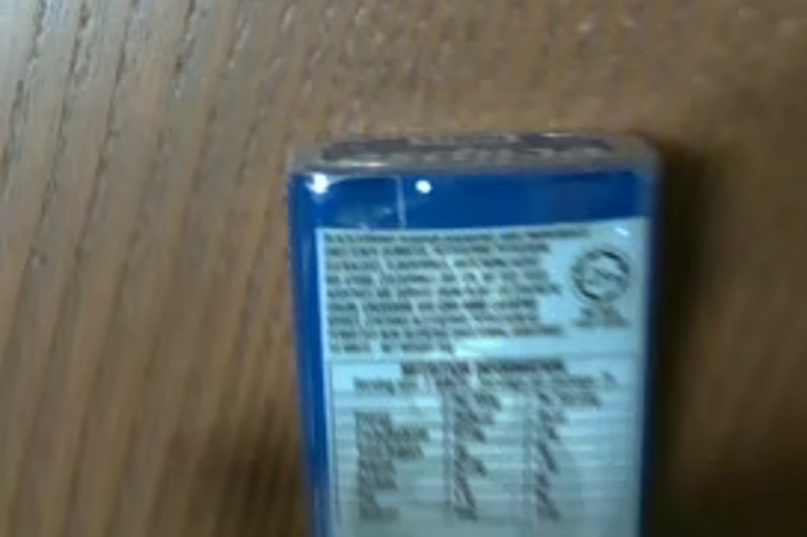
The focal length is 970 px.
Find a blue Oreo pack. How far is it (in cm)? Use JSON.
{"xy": [473, 235], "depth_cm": 9.9}
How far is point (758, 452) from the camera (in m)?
0.13
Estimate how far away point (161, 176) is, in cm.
12.4
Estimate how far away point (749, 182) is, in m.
0.12
